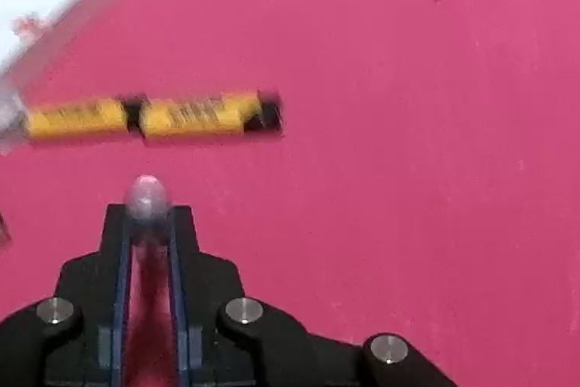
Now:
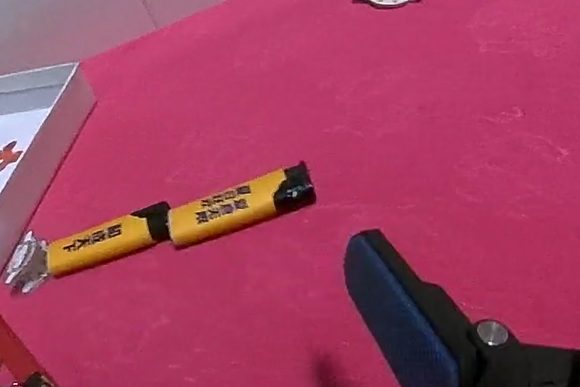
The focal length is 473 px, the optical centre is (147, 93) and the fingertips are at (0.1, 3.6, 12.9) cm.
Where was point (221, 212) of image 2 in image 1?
[193, 120]
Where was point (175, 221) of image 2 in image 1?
[150, 118]
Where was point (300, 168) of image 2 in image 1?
[273, 99]
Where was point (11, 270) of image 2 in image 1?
out of view
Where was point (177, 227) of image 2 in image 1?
[151, 124]
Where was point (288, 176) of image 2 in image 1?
[261, 104]
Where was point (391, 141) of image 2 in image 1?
[364, 103]
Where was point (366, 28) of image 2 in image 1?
[377, 4]
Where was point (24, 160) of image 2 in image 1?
[38, 33]
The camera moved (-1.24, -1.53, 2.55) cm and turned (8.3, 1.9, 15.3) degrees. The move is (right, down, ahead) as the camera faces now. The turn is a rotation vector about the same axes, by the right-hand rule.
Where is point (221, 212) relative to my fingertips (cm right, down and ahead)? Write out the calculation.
Match in image 1: (193, 120)
Lens distortion: too large to triangulate
Depth ≈ 23.3 cm
Right of the camera ≈ 3.8 cm
Down from the camera ≈ 6.1 cm
From the fingertips = (right, down, depth) − fingertips = (3.8, 6.1, 23.3) − (0.1, 3.6, 12.9) = (3.7, 2.5, 10.4) cm
Would the fingertips close on that exact spot? no
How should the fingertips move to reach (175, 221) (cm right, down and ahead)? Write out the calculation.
Match in image 1: (150, 118)
Lens distortion: too large to triangulate
Depth ≈ 24.3 cm
Right of the camera ≈ 1.5 cm
Down from the camera ≈ 6.8 cm
From the fingertips = (right, down, depth) − fingertips = (1.5, 6.8, 24.3) − (0.1, 3.6, 12.9) = (1.4, 3.2, 11.4) cm
Would the fingertips close on that exact spot? no
